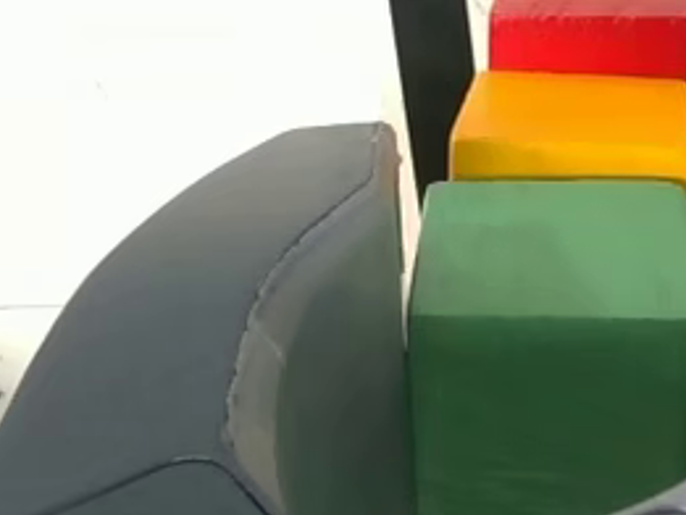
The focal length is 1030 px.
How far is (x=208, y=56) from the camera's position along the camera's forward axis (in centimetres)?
25.3

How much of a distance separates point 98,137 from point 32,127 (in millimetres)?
18

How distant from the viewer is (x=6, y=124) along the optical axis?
0.274 metres

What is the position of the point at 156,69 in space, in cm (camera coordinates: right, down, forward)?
(-4.6, -4.7, 25.7)

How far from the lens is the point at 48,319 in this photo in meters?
0.299

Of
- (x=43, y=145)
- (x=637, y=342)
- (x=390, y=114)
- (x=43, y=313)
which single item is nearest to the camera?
(x=637, y=342)

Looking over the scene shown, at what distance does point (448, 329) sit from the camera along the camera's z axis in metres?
0.125

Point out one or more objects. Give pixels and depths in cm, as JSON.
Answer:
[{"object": "yellow cube", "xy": [576, 132], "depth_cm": 16.8}]

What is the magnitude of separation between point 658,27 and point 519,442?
0.095 metres

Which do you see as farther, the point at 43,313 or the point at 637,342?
the point at 43,313

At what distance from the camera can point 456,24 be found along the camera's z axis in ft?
0.774

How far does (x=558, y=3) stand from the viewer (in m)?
0.201

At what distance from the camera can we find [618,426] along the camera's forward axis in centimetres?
12.5

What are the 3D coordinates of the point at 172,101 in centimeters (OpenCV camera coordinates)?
(-4.3, -3.9, 26.0)

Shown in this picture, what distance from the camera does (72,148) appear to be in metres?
0.272

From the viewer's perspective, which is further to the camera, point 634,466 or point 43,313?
point 43,313
